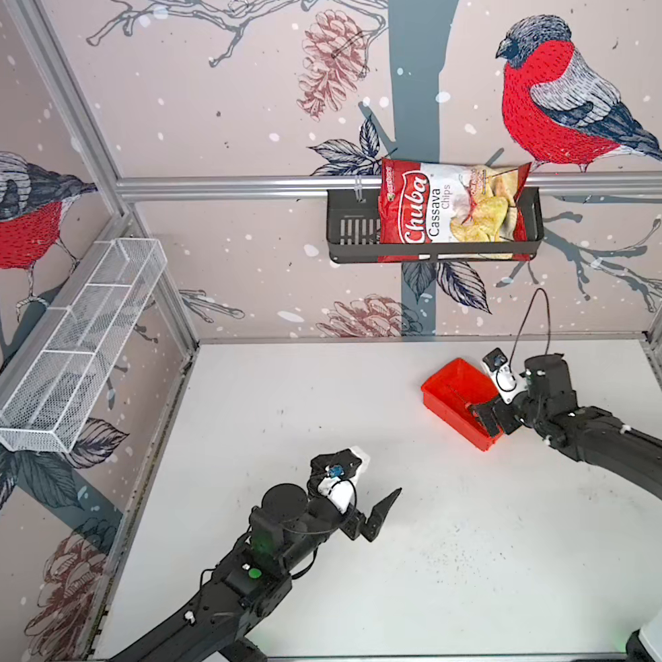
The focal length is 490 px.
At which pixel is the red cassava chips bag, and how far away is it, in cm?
(422, 202), 89.0 cm
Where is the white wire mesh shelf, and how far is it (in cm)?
(47, 412), 70.6 cm
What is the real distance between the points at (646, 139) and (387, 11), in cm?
51.7
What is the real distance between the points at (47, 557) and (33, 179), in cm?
60.0
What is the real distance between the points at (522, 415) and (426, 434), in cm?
28.5
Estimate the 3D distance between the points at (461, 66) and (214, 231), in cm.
59.0
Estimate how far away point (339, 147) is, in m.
0.926
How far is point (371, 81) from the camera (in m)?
0.839
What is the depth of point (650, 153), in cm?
92.9
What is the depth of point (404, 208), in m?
0.897
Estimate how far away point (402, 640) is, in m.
0.816
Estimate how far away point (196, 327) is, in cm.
124.4
